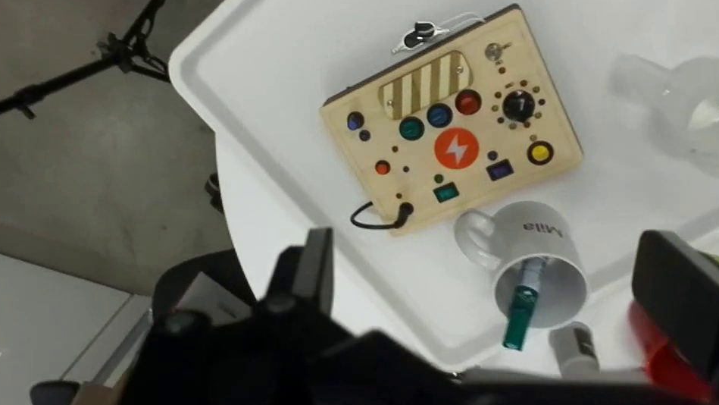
**Question:** Check whether the width of the orange button located at (x=455, y=145) is under 2.4 centimeters. Return a boolean.
**Answer:** false

**Question:** The orange button located at (x=455, y=145) — depth (centimetres)?
**Answer:** roughly 49.8 centimeters

